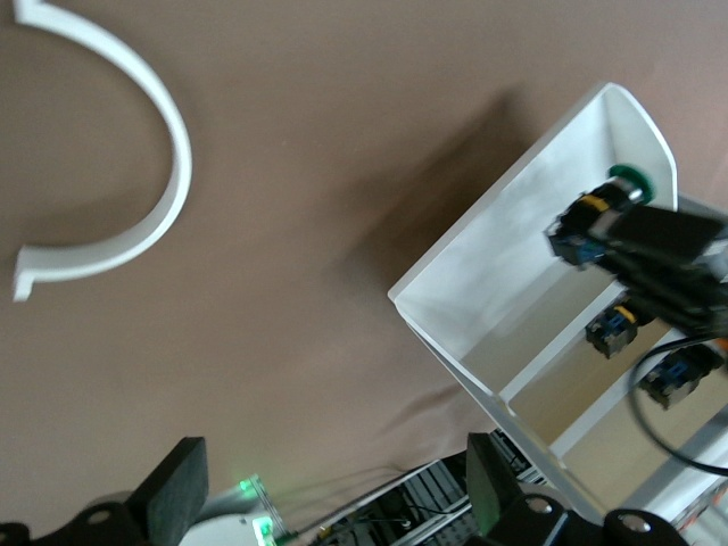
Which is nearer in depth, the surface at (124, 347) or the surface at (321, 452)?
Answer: the surface at (124, 347)
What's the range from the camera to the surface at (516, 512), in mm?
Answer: 102 mm
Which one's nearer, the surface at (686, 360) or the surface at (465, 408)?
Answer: the surface at (686, 360)
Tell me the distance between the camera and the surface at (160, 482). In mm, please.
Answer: 119 mm
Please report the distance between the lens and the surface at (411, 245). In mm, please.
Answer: 467 mm
